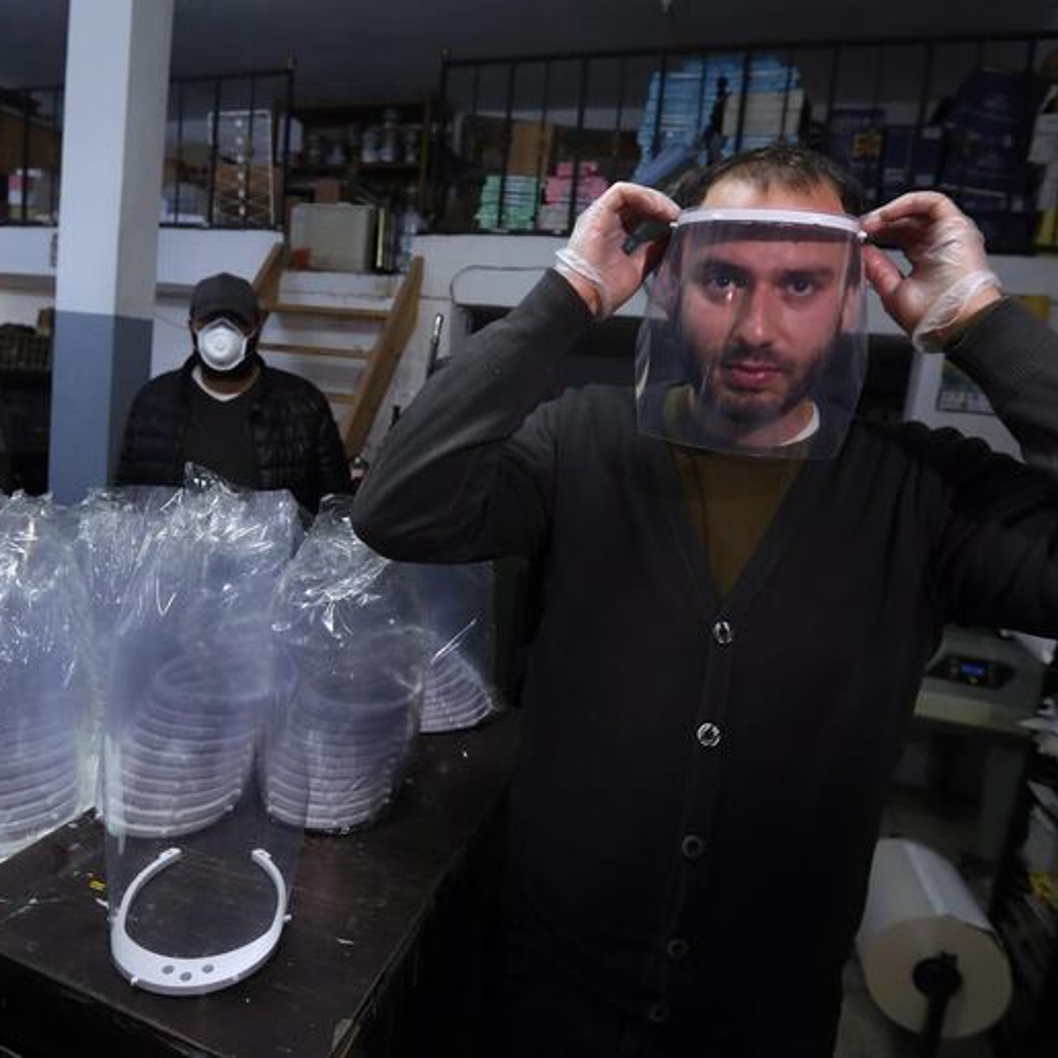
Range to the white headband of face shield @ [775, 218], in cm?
85.6 cm.
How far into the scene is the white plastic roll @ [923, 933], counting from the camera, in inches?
65.8 in.
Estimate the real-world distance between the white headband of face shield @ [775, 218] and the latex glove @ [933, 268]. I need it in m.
0.186 m.
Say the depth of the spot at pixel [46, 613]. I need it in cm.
94.3 cm.
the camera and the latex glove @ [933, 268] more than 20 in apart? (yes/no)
Yes.
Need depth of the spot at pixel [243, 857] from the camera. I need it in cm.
89.2 cm.
